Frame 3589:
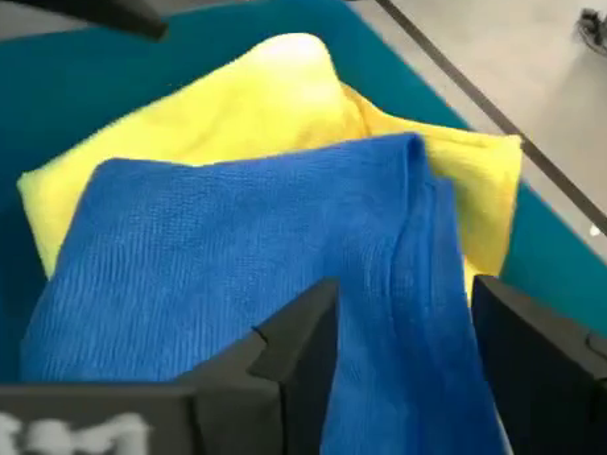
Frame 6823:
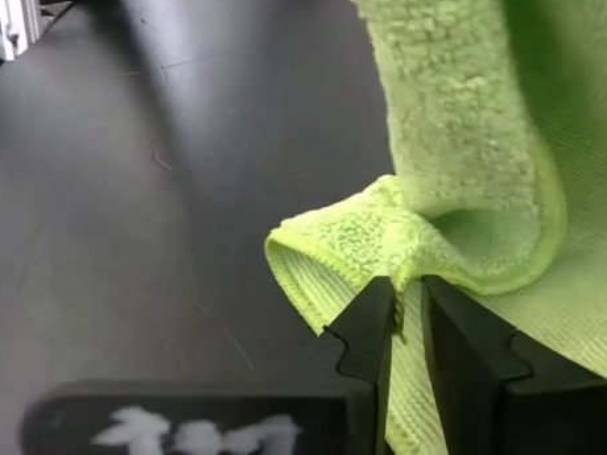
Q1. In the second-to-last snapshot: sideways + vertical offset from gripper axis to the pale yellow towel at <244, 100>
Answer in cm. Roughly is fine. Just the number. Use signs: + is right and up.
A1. (-6, +4)

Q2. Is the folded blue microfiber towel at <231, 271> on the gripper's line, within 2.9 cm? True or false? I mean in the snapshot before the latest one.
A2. False.

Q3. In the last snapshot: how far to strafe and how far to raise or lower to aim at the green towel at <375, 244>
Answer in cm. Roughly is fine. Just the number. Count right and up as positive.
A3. (-1, +1)

